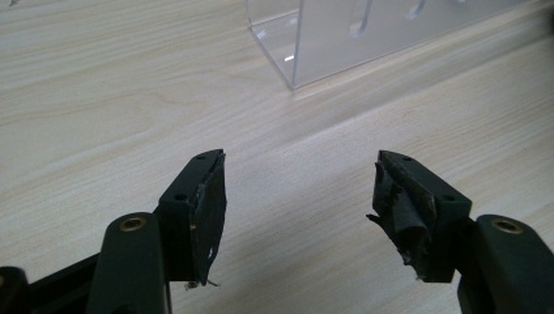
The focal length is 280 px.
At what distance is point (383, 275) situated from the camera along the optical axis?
141mm

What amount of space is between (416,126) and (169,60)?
0.573 ft

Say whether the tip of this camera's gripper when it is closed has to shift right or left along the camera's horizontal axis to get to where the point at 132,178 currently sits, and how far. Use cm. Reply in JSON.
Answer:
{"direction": "left", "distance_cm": 8.9}

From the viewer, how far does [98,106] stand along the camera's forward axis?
0.176 metres

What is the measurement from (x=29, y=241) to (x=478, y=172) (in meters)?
0.249

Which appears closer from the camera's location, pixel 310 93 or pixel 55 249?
pixel 55 249

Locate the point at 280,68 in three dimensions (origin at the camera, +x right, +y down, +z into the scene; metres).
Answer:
(0.002, -0.063, 0.201)

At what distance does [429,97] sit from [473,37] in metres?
0.079

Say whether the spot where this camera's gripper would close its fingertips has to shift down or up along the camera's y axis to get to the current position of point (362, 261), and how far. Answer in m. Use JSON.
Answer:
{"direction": "down", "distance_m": 0.045}

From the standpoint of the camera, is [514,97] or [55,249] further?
[514,97]

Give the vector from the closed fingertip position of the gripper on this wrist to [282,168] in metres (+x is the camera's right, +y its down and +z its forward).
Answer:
(-0.006, -0.001, 0.052)

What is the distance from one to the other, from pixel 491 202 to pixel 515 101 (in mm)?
83

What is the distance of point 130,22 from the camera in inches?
8.67

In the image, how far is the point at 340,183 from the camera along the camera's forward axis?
16.3 cm

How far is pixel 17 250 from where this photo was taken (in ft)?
0.458

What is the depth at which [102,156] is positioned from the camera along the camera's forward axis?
6.29 inches

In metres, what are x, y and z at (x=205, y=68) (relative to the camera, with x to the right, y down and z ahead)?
(-0.049, -0.061, 0.196)

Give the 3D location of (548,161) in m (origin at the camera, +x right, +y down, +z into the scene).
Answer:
(0.165, 0.003, 0.172)

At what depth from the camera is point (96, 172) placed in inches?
6.12

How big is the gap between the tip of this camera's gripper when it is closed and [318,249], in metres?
0.052

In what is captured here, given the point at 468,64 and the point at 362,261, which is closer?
the point at 362,261

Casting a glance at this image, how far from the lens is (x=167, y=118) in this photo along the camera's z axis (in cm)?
17.4

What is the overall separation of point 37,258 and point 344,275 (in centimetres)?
15.2

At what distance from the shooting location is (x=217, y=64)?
0.650 feet

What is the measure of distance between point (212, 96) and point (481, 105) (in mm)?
181
